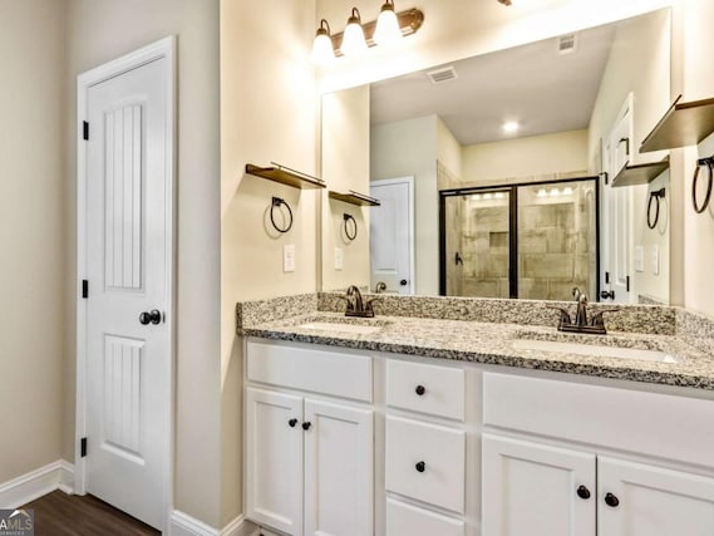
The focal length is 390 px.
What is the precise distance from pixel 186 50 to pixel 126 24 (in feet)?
1.58

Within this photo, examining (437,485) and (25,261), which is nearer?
(437,485)

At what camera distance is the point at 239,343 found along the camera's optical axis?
5.24 feet

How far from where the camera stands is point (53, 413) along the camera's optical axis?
2.01 metres

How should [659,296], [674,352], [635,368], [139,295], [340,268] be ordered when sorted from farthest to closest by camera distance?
[340,268], [139,295], [659,296], [674,352], [635,368]

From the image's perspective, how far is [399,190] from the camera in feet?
6.52

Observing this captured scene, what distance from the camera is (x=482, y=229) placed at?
1785 mm

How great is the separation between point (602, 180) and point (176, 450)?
2083 mm

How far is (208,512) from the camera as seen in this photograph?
1525 mm

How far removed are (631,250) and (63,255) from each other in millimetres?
2692

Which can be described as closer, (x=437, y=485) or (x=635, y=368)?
(x=635, y=368)

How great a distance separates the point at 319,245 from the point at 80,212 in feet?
4.00

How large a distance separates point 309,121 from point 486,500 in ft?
5.97

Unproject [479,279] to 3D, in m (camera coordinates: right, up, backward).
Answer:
(0.56, -0.05, -1.77)

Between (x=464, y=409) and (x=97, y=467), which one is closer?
(x=464, y=409)

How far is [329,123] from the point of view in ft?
6.85

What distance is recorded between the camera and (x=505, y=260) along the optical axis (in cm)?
174

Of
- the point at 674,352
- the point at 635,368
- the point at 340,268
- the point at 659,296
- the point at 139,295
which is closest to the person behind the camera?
the point at 635,368

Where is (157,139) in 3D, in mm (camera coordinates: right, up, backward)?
(-865, 555, -1667)

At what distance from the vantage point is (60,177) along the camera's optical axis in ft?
6.67

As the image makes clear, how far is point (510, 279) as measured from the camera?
1.72 meters

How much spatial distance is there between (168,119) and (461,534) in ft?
6.16

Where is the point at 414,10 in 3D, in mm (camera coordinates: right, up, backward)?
(270, 1205, -1808)
